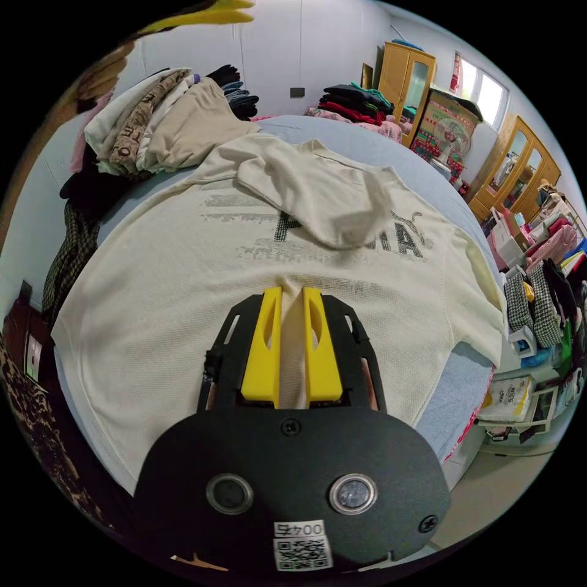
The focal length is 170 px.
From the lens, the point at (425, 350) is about 159 mm away.
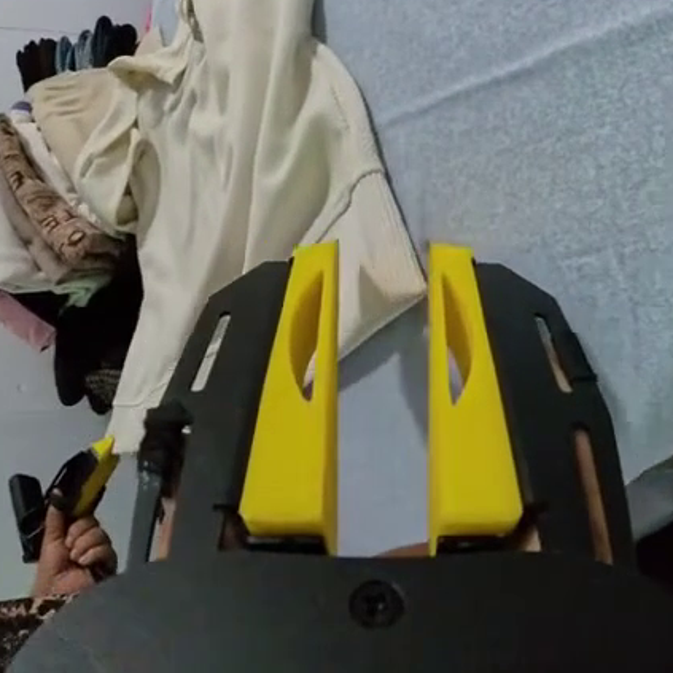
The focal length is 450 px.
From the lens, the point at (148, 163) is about 666 mm away.
